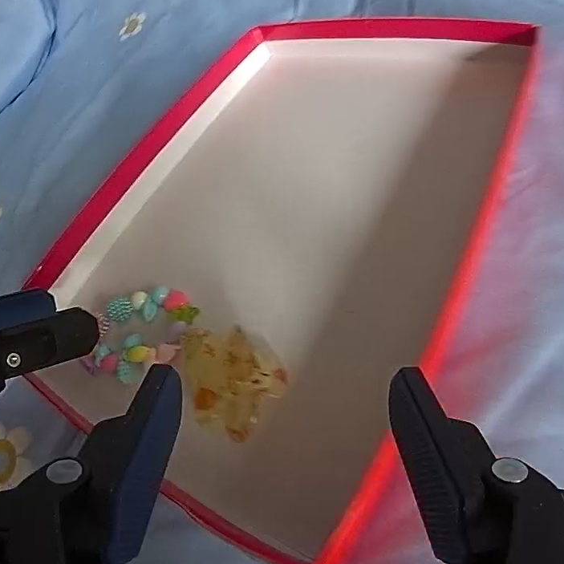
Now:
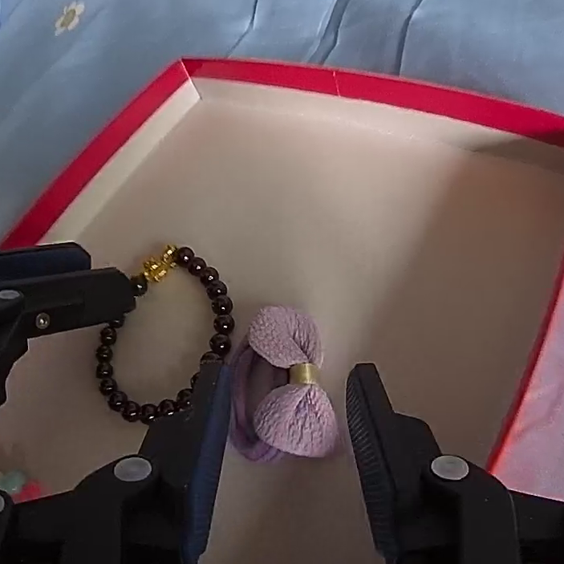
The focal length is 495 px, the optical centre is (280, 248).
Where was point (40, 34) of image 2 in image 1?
[106, 41]
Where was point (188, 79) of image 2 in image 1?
[261, 43]
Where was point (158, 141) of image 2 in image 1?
[242, 85]
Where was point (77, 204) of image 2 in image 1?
[188, 125]
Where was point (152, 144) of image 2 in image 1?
[238, 87]
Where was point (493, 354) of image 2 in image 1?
[491, 153]
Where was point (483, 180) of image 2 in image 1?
[473, 73]
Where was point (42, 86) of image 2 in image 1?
[122, 75]
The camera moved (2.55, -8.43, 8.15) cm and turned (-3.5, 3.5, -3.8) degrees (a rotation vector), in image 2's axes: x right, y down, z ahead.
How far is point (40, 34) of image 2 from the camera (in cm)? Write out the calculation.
Match in image 1: (106, 41)
Lens distortion: too large to triangulate
Depth ≈ 47.8 cm
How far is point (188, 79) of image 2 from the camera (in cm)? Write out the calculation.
Match in image 1: (261, 43)
Lens distortion: too large to triangulate
Depth ≈ 26.0 cm
